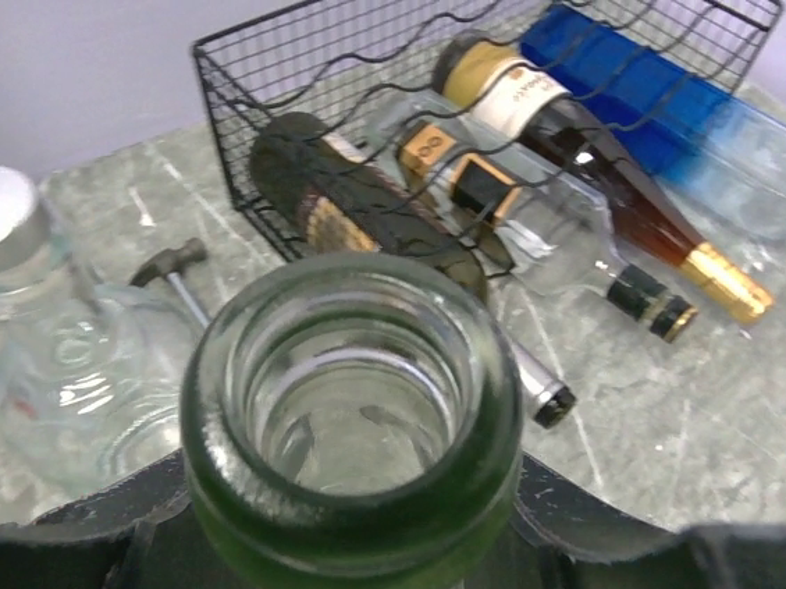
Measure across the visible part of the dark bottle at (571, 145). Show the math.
Real size ≈ 32.0 cm
Edge pixels: (446, 46), (771, 304)
Size in pixels = √((771 − 446)² + (304 − 46)²) = 415 px
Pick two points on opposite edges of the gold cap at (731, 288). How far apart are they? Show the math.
Real size ≈ 6.4 cm
Edge pixels: (691, 254), (763, 315)
Size in pixels = √((763 − 691)² + (315 − 254)²) = 94 px
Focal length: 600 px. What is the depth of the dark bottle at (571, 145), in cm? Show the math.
Depth = focal length × real size / size in pixels = 600 × 32.0 / 415 = 46.3 cm
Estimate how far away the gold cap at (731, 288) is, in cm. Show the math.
Depth = focal length × real size / size in pixels = 600 × 6.4 / 94 = 40.9 cm
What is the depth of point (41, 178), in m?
0.502
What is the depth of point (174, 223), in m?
0.481
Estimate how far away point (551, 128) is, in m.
0.461
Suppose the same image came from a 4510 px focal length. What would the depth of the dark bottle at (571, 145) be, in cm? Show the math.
Depth = focal length × real size / size in pixels = 4510 × 32.0 / 415 = 347.8 cm
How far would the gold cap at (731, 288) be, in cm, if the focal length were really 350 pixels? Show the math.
Depth = focal length × real size / size in pixels = 350 × 6.4 / 94 = 23.8 cm
